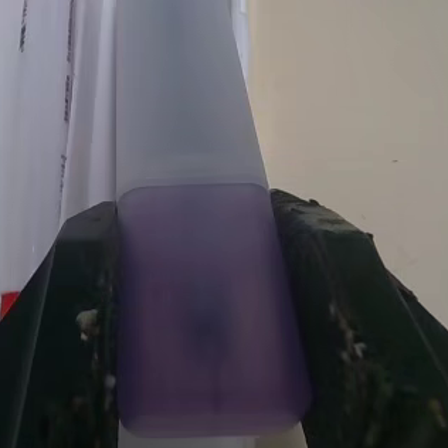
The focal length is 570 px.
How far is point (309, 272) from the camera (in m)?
0.07
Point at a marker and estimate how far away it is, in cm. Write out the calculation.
Pixel: (47, 27)
Edge pixels: (18, 89), (71, 92)
Apparent size = √((71 − 18)² + (92 − 89)²) = 53 px
Actual size ≈ 1.3 cm
Depth = focal length × actual size ÷ apparent size = 570 × 1.3 ÷ 53 = 14.0 cm
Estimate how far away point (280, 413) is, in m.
0.07
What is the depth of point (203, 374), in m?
0.07
